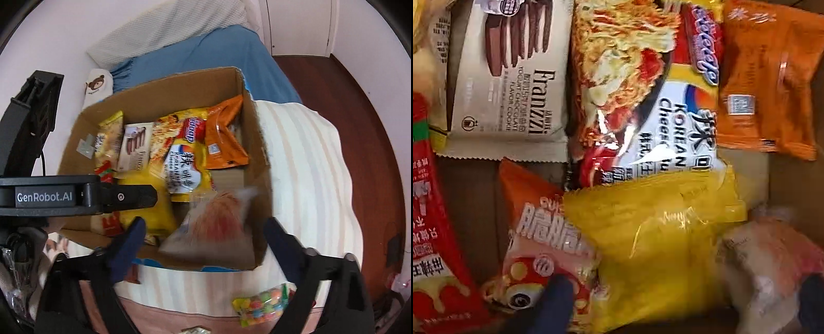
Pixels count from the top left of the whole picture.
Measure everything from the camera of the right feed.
How far away from the viewer does the yellow pack at pixel column 651, row 249 sit? No need to be exact. approx. 17 cm
Along the viewing direction, how far away is the orange pack at pixel column 766, row 75? No need to be exact. approx. 18 cm
If you measured from the camera, would the point at column 782, row 229 or the point at column 418, row 124 be closer? the point at column 418, row 124
